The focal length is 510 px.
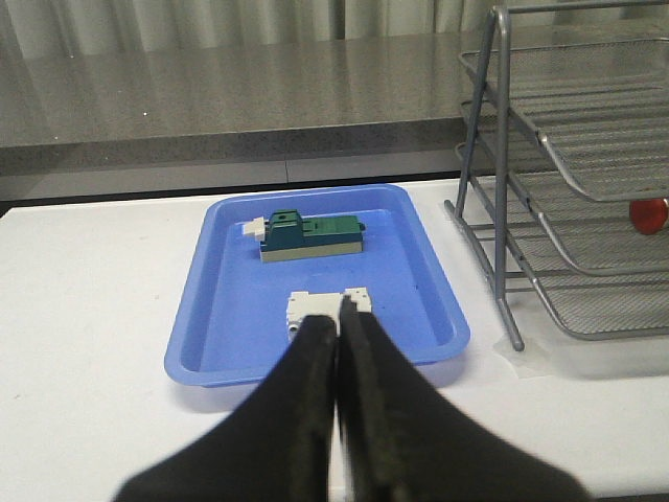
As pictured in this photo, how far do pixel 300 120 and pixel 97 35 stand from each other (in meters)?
0.663

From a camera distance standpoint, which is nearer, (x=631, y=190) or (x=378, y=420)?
(x=378, y=420)

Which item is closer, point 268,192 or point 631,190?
point 631,190

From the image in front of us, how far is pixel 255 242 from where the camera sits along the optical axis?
2.049 feet

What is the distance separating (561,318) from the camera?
41.1 centimetres

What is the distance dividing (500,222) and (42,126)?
657 millimetres

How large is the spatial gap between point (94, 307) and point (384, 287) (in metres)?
0.301

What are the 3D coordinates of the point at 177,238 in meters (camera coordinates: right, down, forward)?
(-0.199, 0.011, 0.647)

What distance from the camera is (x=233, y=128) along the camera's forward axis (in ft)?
2.310

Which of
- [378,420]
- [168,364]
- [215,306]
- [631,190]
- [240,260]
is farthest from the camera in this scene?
[240,260]

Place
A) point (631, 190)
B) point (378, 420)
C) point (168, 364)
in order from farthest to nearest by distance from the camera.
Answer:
1. point (168, 364)
2. point (631, 190)
3. point (378, 420)

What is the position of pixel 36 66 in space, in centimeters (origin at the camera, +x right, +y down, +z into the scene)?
(-62.0, -33.8, 107.8)

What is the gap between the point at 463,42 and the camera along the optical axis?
1057 millimetres

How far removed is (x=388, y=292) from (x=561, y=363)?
170mm

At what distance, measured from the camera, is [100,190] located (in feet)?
2.423

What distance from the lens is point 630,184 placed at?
37.3cm

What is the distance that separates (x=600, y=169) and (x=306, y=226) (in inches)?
11.88

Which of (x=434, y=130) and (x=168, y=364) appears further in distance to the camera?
(x=434, y=130)

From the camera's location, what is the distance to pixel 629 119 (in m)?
0.496

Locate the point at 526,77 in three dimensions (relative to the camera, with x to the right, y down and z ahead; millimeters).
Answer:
(222, -177, 605)

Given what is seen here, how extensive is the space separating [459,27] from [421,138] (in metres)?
0.557

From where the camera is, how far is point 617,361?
1.437 feet

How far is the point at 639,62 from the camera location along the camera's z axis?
0.609 metres
